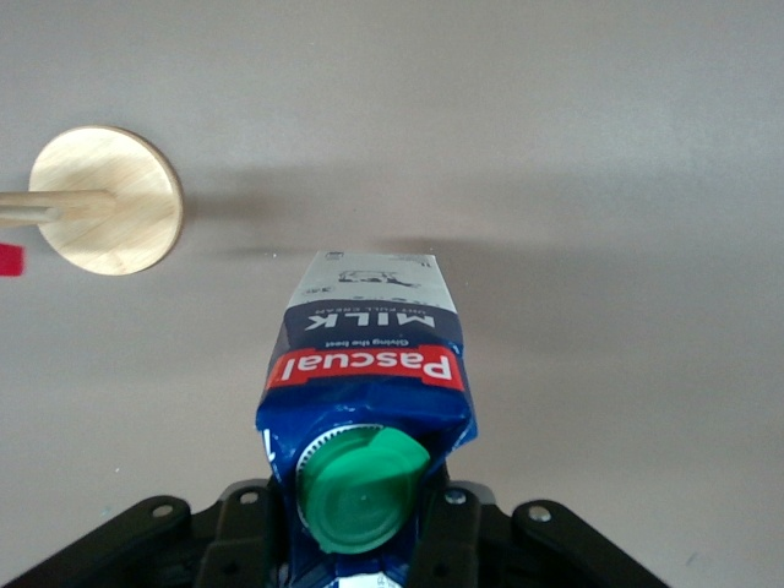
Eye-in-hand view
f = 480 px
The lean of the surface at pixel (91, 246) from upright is 90°.
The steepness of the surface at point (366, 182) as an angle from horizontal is 0°.
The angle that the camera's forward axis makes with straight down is 13°.
